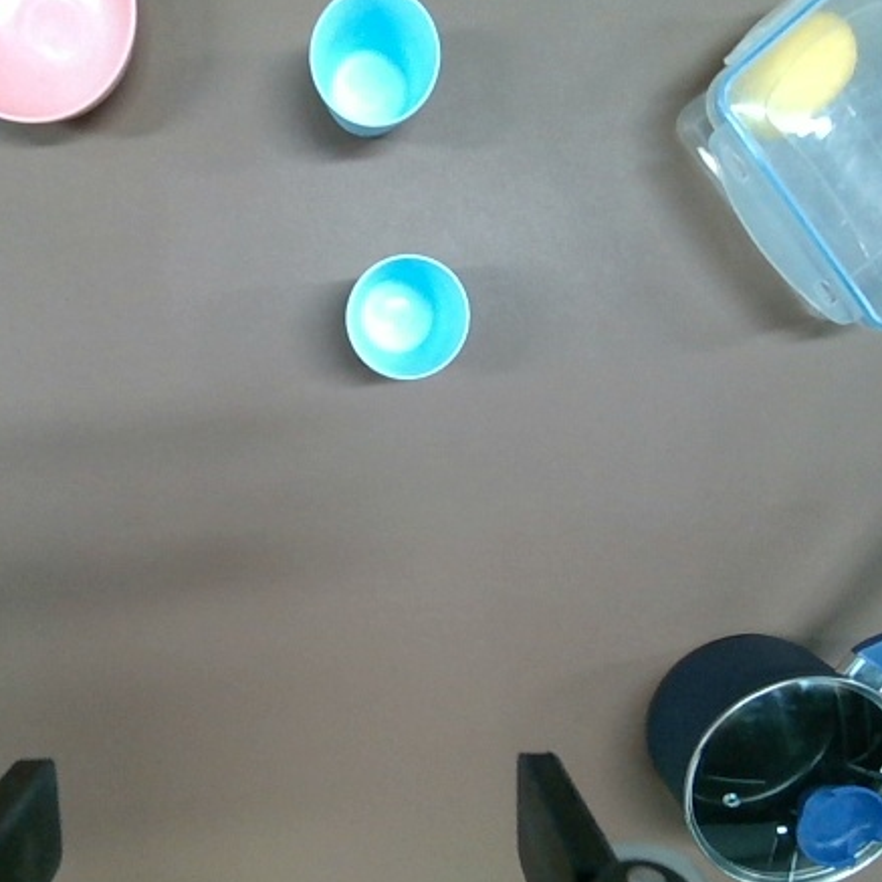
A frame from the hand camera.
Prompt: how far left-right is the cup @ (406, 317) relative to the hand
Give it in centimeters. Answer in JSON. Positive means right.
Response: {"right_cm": 6.1}

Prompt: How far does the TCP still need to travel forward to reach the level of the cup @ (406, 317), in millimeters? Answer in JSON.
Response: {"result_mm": 414}

